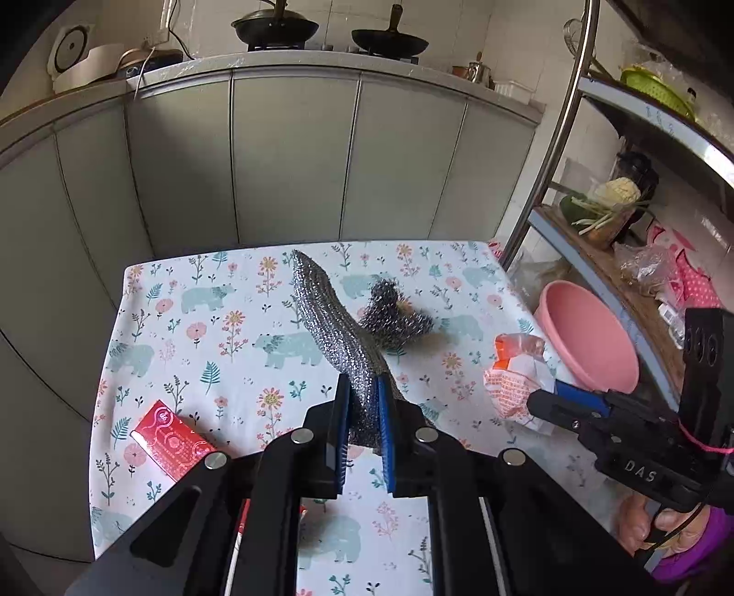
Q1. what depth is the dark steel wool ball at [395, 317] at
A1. 25.5 centimetres

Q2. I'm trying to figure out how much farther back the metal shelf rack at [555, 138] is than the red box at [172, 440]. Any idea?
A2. 30.8 centimetres

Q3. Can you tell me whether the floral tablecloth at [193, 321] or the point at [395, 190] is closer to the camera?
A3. the floral tablecloth at [193, 321]

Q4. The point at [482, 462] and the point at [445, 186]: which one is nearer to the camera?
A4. the point at [482, 462]

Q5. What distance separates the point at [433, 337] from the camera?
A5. 28.8 centimetres

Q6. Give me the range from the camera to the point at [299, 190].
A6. 90.3 centimetres

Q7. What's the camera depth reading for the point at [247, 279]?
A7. 30.0 centimetres

